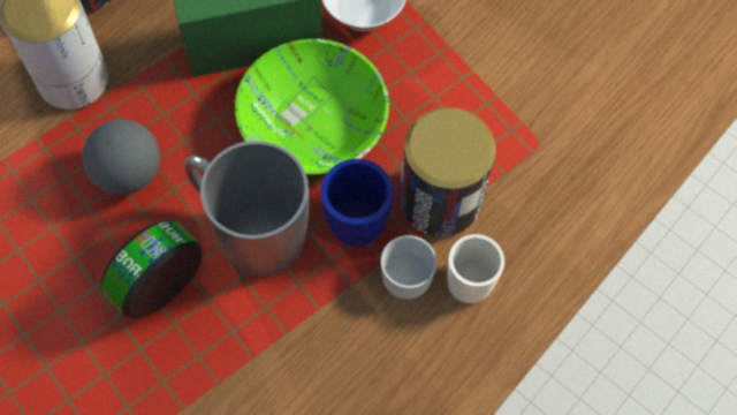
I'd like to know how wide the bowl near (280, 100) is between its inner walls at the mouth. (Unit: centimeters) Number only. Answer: 13.3
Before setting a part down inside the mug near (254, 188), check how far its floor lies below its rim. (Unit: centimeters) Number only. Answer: 10.2
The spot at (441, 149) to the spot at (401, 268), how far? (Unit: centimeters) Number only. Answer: 12.7
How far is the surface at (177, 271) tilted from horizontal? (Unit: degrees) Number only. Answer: 90
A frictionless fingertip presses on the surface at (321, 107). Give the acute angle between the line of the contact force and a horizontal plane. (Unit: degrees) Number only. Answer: 90
